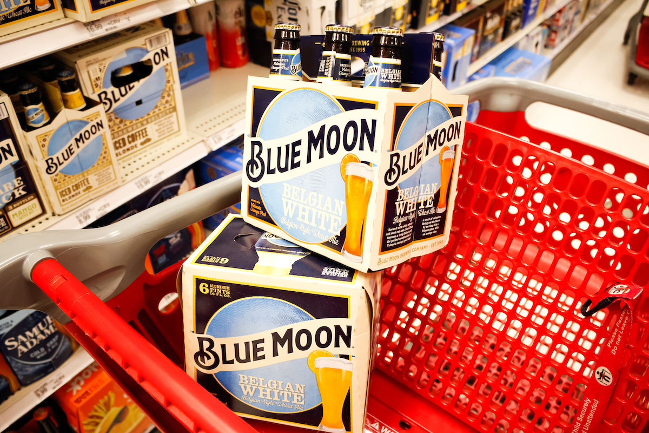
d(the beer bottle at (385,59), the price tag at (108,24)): 18.1 inches
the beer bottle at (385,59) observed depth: 24.1 inches
